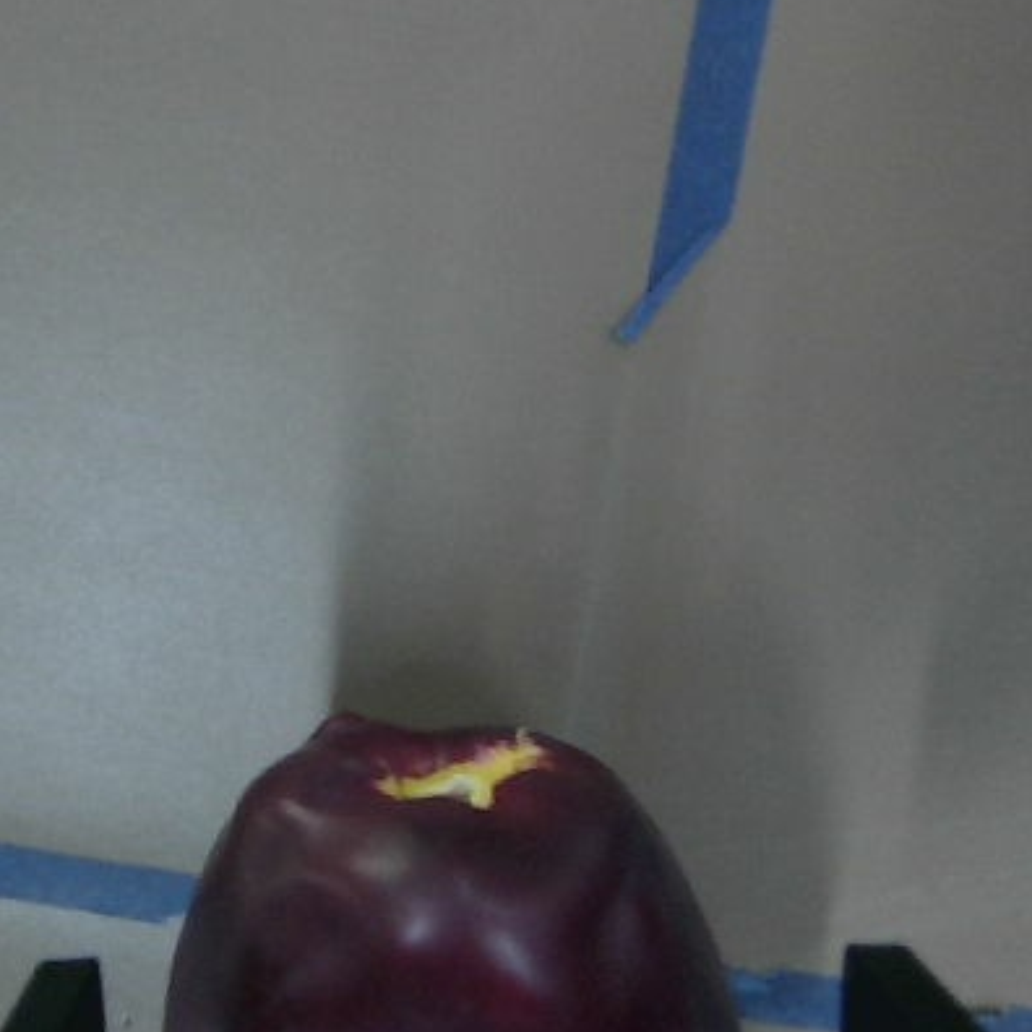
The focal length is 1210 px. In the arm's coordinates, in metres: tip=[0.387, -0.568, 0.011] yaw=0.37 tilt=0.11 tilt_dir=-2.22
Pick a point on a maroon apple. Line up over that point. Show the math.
Maroon apple: pixel (449, 957)
Going straight down, the gripper lands at: (464, 978)
Error right in the image ≈ -0.002 m
Error up in the image ≈ 0.012 m
Image right, in the arm's axes = (cos(yaw), sin(yaw)) = (cos(0.37), sin(0.37)) = (0.932, 0.362)
Image up, in the arm's axes = (-sin(yaw), cos(yaw)) = (-0.362, 0.932)
Move = error right × image right + error up × image up = -0.002 × (0.932, 0.362) + 0.012 × (-0.362, 0.932) = (-0.006, 0.010) m
New position = tip + move = (0.387, -0.568) + (-0.006, 0.010) = (0.381, -0.558) m
Distance to move = √((-0.006)² + 0.010²) = 0.012 m
Lined up to begin with (within 0.02 m)? 0.012 < 0.02, so yes
